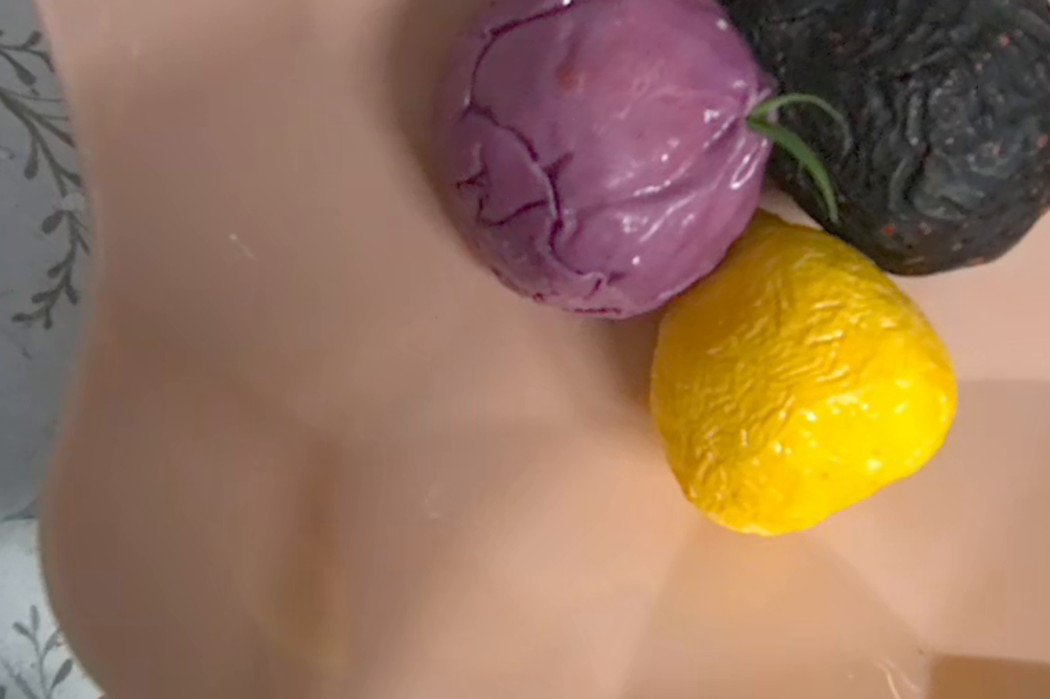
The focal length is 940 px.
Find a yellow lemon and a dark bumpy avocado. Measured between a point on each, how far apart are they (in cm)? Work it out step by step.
Yellow lemon: pixel (801, 373), depth ≈ 15.3 cm
Dark bumpy avocado: pixel (894, 21), depth ≈ 15.3 cm
Difference across the image ≈ 5.6 cm
Depth difference = 15.3 - 15.3 = 0.0 cm
Straight-line distance = √(difference across the image² + depth difference²) = √(5.6² + 0.0²) = 5.6 cm
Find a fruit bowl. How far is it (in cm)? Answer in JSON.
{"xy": [385, 564], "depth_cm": 15.8}
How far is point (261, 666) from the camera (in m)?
0.132
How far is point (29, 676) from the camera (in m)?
0.173
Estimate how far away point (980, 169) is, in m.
0.157
